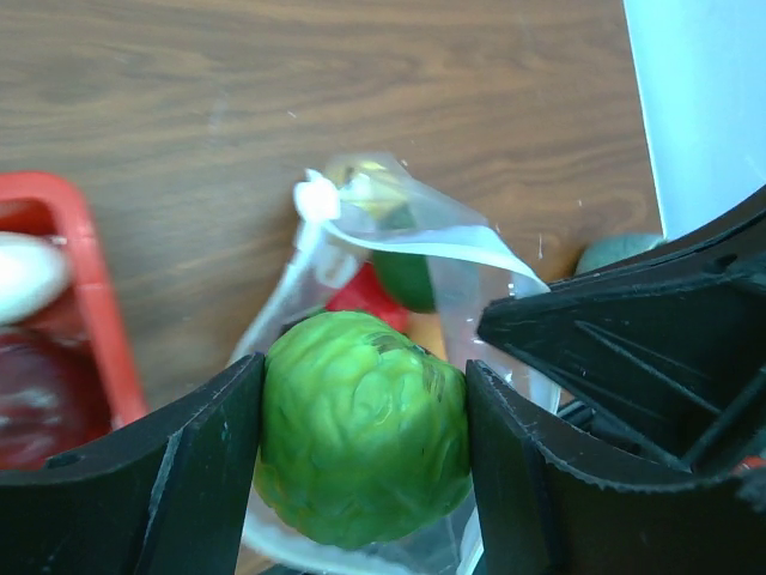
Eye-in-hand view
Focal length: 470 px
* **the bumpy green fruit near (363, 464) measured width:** 5.7 centimetres
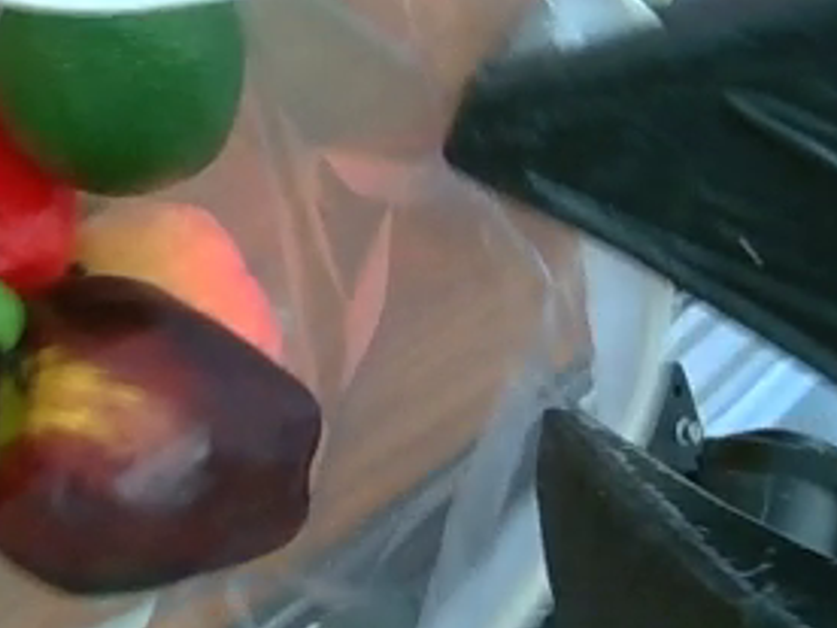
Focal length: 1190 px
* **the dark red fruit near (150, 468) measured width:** 7.2 centimetres
